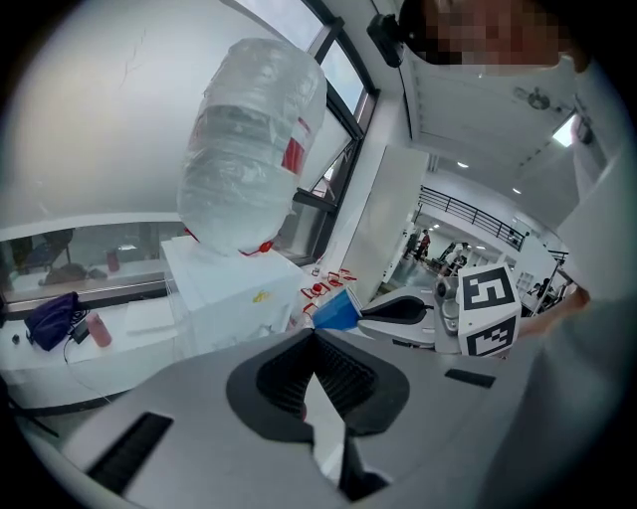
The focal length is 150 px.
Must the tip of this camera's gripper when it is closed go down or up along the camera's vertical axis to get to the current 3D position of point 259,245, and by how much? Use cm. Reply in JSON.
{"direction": "up", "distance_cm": 7.4}

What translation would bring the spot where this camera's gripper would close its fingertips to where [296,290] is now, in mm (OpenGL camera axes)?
(-66, -50, -305)

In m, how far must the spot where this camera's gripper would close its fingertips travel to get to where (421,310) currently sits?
0.140

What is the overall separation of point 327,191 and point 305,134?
4.517ft

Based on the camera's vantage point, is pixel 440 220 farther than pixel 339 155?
Yes

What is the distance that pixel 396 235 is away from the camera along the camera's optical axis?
1.274 metres

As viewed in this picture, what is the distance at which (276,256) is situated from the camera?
0.416 meters

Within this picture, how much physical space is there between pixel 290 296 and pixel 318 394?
391 millimetres

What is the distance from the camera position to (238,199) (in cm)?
21.7

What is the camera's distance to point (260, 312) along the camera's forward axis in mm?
311

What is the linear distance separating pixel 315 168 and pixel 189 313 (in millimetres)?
1500

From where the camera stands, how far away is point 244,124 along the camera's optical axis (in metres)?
0.169

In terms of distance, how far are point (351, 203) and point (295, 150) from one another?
1321 mm

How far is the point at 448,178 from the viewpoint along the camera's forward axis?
5172mm

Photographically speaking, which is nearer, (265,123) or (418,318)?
(418,318)

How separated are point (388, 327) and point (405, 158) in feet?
5.187

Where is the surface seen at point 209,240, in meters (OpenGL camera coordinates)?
(-0.197, 0.027, -0.243)

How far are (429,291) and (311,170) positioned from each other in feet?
4.760

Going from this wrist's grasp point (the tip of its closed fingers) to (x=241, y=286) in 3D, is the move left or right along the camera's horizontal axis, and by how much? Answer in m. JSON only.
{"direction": "left", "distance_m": 0.144}

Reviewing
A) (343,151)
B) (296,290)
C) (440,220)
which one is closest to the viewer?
(296,290)

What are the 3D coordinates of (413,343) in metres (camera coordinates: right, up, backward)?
(0.112, -0.103, -0.141)

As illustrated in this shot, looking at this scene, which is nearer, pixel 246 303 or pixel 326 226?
pixel 246 303

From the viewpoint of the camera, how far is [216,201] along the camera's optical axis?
205 mm

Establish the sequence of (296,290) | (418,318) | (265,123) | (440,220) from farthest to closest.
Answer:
(440,220), (296,290), (265,123), (418,318)

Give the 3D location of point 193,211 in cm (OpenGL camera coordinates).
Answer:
(-20.8, 7.3, -20.7)

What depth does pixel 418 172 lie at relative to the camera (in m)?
1.108

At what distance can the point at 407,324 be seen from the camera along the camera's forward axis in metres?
0.158
